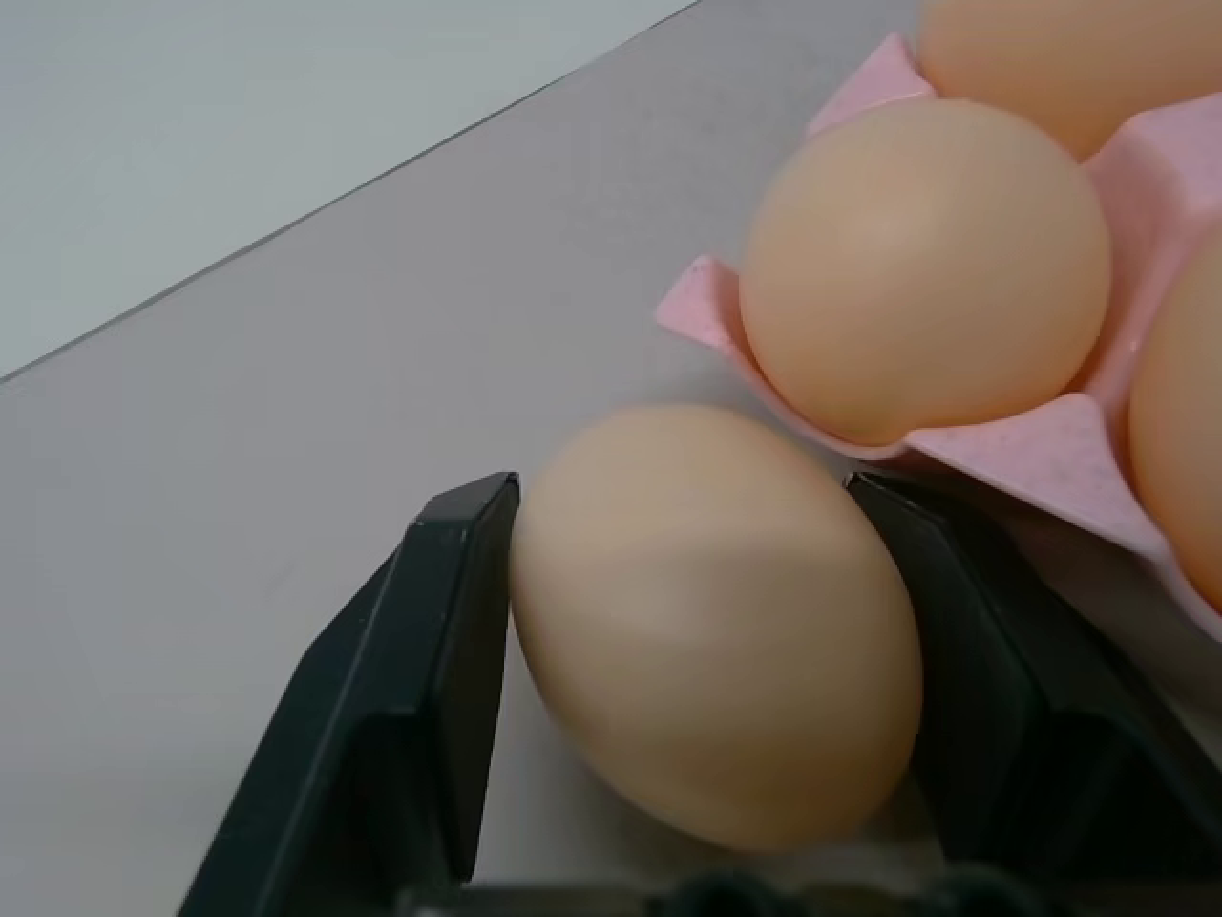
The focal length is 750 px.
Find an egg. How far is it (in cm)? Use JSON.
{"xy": [927, 268], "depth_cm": 6.4}
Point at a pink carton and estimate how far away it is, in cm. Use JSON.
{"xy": [1054, 457], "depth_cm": 6.2}
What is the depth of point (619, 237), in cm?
13.2
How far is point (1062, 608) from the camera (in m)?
0.069
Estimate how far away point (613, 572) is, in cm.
7.2
